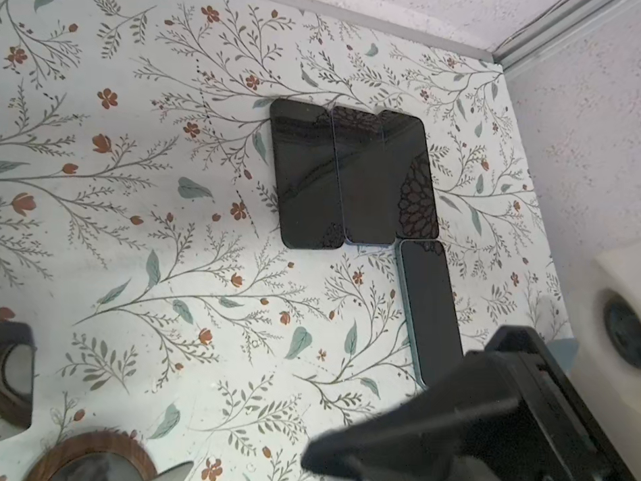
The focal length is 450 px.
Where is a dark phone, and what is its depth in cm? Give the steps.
Location: (401, 129)
Edges: (400, 113), (416, 238)
Apparent span = sqrt((416 - 400)**2 + (238 - 113)**2) = 126 px
True span ~ 14.3 cm
Distance = focal length * true span / apparent span = 450 * 14.3 / 126 = 51.1 cm
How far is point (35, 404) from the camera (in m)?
0.298
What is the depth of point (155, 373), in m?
0.340
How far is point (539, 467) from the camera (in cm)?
14.2
